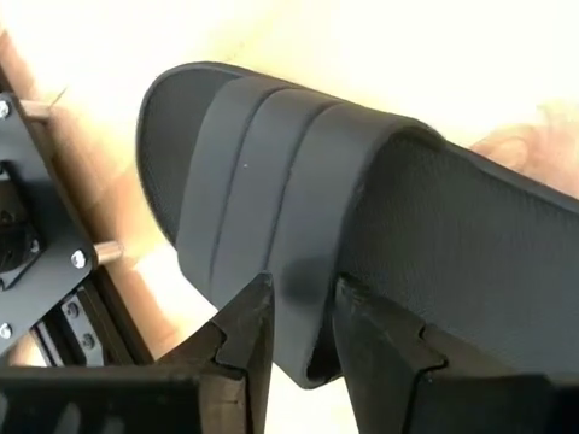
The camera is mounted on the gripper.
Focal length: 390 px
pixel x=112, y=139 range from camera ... 215mm
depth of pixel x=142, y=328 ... 226mm
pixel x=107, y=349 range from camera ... 210mm
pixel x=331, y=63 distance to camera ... 162mm
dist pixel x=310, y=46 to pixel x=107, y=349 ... 188mm
